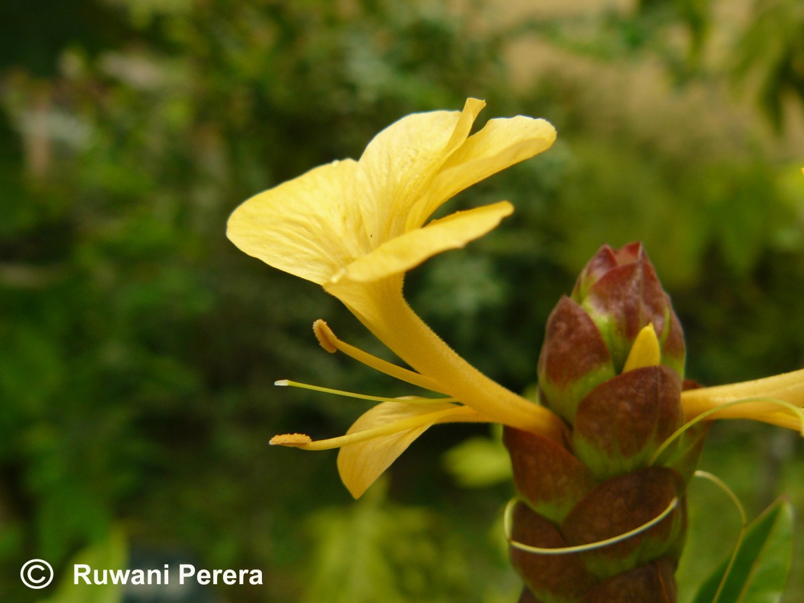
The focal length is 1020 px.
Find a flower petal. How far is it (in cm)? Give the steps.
Position in the image: (423, 244)
Endpoints: (327, 286), (510, 206)
Size in pixels = √((510 - 327)² + (286 - 206)²) = 200 px
Physical size ≈ 1.8 cm
Distance = focal length · physical size / size in pixels = 1020 · 1.8 / 200 = 9.2 cm
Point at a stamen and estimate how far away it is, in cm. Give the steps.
Position in the image: (382, 430)
Endpoints: (273, 443), (475, 411)
Size in pixels = √((475 - 273)² + (443 - 411)²) = 205 px
Physical size ≈ 2.1 cm
Distance = focal length · physical size / size in pixels = 1020 · 2.1 / 205 = 10.4 cm
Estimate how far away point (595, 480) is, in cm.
10.2
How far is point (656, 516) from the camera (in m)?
0.100
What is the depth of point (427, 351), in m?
0.107
